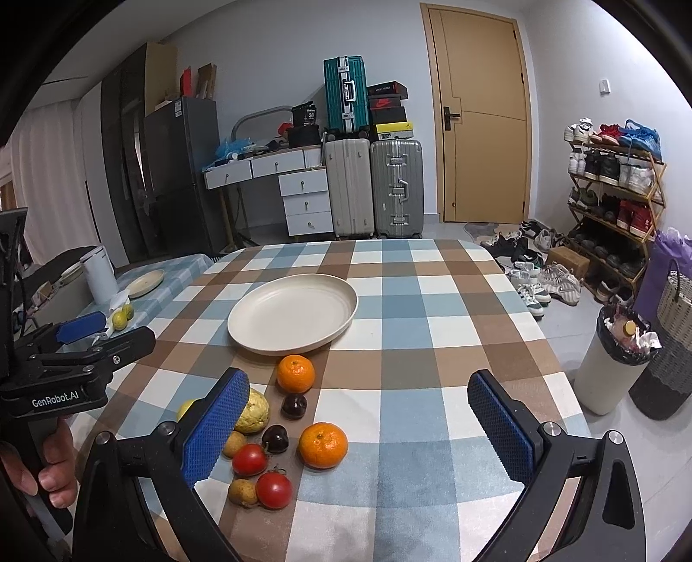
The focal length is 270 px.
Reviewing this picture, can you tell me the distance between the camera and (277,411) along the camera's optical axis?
266 millimetres

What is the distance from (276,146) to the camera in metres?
1.848

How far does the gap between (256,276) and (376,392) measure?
0.416 m

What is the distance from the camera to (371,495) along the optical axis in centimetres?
18.2

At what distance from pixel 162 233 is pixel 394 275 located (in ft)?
8.598

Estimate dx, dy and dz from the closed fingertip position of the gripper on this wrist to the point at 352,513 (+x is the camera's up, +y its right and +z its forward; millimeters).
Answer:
(-141, -7, 38)

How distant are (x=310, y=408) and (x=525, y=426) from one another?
0.243m

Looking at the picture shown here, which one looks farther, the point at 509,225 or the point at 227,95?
the point at 509,225

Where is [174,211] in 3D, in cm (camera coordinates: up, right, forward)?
(80.9, -170.6, 192.0)

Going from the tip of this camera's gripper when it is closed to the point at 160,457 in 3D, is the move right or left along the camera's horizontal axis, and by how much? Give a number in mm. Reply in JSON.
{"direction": "left", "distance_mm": 58}

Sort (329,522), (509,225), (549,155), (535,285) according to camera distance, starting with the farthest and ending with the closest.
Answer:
(509,225)
(549,155)
(535,285)
(329,522)

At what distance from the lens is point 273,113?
185.0cm

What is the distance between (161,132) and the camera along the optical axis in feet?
4.858

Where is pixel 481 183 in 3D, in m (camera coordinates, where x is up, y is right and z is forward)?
(1.169, 1.231, 2.291)

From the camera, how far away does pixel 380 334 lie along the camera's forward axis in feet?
1.214

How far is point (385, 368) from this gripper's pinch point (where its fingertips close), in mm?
194

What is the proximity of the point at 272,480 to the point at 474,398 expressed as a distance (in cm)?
17.6

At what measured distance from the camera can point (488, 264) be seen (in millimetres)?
531

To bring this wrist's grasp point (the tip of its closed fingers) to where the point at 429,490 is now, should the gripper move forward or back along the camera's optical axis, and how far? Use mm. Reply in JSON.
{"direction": "forward", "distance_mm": 50}

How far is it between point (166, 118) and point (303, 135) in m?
1.301

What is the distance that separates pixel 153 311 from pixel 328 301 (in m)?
0.713

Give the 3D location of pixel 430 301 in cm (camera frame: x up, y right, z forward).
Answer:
(-0.3, 11.9, 43.2)

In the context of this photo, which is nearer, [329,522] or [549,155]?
[329,522]

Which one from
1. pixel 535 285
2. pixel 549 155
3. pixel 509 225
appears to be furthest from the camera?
pixel 509 225

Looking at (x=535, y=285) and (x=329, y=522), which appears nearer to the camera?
(x=329, y=522)

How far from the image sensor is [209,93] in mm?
1670

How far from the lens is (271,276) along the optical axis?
56.4cm
